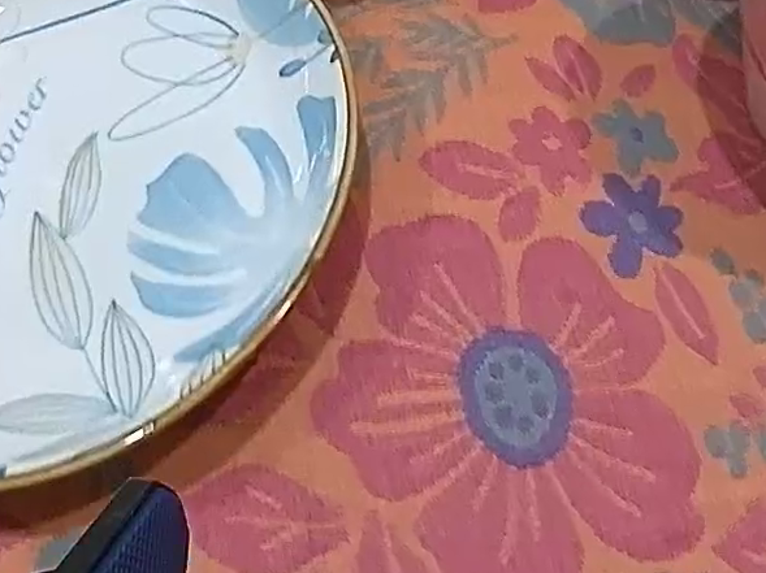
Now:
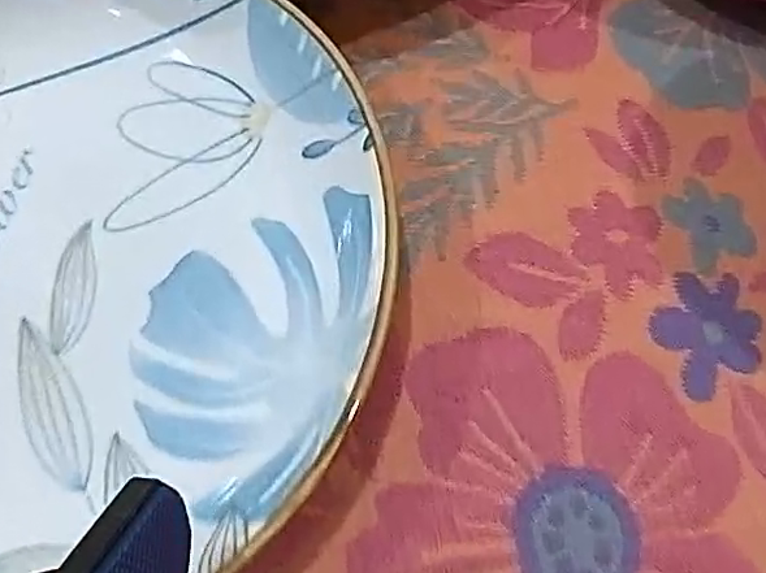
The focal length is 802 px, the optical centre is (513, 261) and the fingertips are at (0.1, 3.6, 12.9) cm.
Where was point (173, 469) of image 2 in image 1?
[162, 327]
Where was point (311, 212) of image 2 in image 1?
[287, 119]
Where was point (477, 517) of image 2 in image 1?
[427, 370]
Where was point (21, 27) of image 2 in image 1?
out of view
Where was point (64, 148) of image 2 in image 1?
[73, 77]
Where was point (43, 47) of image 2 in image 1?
out of view
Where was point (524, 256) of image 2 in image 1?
[470, 158]
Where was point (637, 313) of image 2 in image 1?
[569, 205]
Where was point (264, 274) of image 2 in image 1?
[245, 170]
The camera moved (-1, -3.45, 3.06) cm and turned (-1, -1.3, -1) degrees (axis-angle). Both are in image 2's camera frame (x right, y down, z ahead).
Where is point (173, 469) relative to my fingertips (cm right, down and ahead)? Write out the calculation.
Same point in image 1: (162, 327)
Lens distortion: too large to triangulate
Estimated depth ≈ 16.3 cm
Right of the camera ≈ -7.6 cm
Down from the camera ≈ 4.6 cm
From the fingertips = (right, down, depth) − fingertips = (-7.6, 4.6, 16.3) − (0.1, 3.6, 12.9) = (-7.7, 1.0, 3.4) cm
Would closing now pinch that exact spot? no
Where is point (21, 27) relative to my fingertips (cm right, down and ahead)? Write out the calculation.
Same point in image 1: out of view, so can't triangulate
Estimated depth ≈ 20.4 cm
Right of the camera ≈ -15.0 cm
Down from the camera ≈ -7.1 cm
From the fingertips = (right, down, depth) − fingertips = (-15.0, -7.1, 20.4) − (0.1, 3.6, 12.9) = (-15.1, -10.7, 7.5) cm
Would closing now pinch that exact spot? no
